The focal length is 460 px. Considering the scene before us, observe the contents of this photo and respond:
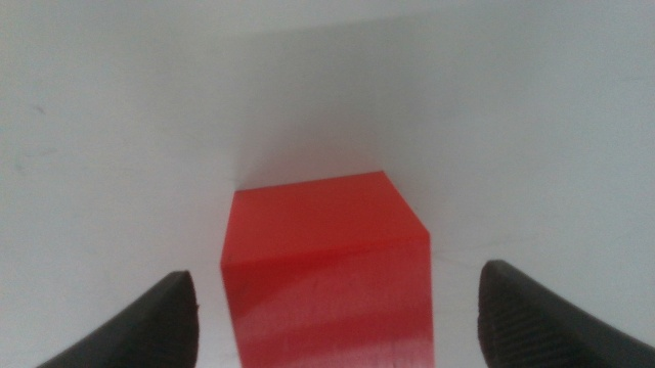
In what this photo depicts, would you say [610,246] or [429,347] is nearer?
[429,347]

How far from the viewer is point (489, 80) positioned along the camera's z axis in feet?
0.506

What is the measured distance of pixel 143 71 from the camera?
0.140m

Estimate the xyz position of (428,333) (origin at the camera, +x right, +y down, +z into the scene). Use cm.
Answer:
(2.5, 3.9, 12.3)

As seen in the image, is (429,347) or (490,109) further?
(490,109)

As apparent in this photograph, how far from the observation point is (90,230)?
0.507 feet

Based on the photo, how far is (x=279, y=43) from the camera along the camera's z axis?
14.2 cm

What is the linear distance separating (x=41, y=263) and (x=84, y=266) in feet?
0.045

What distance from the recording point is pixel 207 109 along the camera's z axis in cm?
14.6

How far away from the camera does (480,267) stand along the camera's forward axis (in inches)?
6.95

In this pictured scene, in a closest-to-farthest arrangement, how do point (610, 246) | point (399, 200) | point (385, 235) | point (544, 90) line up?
point (385, 235) < point (399, 200) < point (544, 90) < point (610, 246)

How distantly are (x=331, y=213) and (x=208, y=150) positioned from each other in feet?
0.158

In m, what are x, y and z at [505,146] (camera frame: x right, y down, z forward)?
(0.060, -0.014, 0.163)

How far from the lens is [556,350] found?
83 millimetres

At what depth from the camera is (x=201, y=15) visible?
0.450 ft

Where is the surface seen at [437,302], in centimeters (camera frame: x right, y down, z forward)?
(4.1, 4.5, 18.0)

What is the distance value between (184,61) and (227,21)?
0.018 meters

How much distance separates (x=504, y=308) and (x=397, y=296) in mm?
26

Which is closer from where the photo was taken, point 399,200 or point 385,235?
point 385,235

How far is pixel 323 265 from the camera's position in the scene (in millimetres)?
111

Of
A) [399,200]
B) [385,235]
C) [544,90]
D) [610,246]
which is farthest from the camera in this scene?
[610,246]

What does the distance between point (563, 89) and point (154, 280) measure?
0.156 meters

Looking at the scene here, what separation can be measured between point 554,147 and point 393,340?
0.093m
